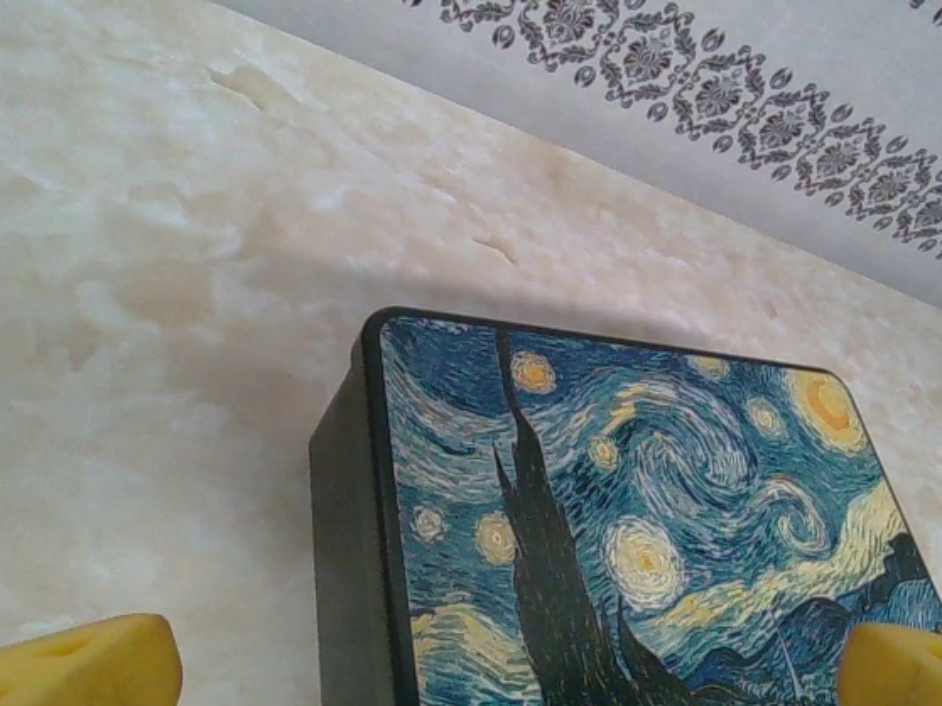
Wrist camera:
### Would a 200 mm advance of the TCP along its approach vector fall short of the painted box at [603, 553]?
No

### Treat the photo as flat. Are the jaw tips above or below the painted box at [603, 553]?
In the photo, the jaw tips are below the painted box at [603, 553].

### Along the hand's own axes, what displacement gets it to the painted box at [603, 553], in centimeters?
Shift 3.0 cm right, 6.1 cm down and 10.0 cm forward.

